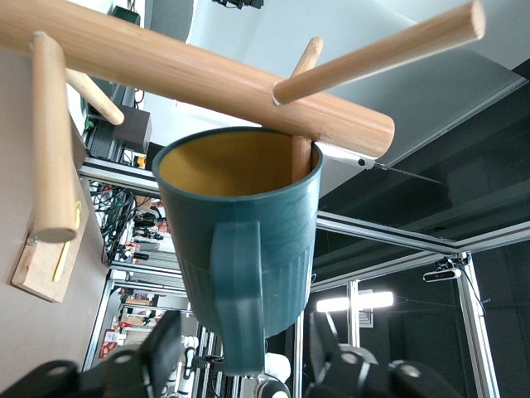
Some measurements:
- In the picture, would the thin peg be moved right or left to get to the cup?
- left
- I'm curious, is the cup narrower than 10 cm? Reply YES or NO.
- YES
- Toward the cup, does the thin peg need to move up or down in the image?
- down
